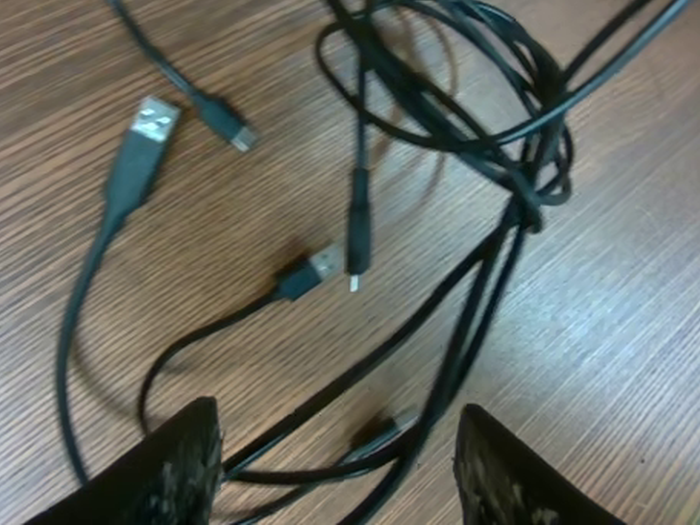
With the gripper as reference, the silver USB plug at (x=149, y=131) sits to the left.
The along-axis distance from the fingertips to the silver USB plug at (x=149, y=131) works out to 0.106 metres.
